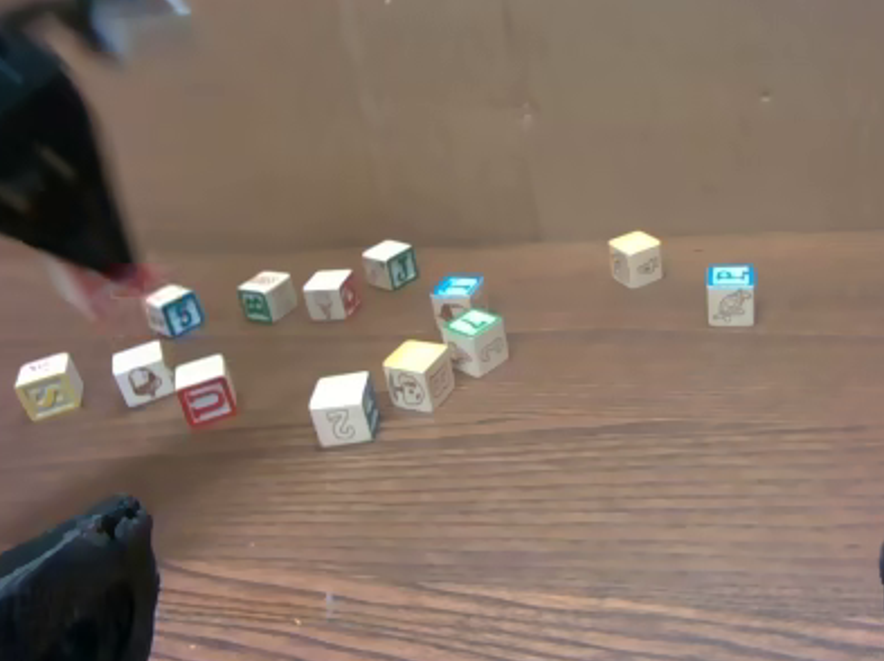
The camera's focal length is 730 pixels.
- Is the gripper going to be short of the lettered cube at (729, 279) even after moving 70 centimetres in the direction it points?
- no
- How far should you strafe to line up with the lettered cube at (729, 279)?
- The off-center distance of the lettered cube at (729, 279) from the gripper centerline is 12.4 centimetres to the right.
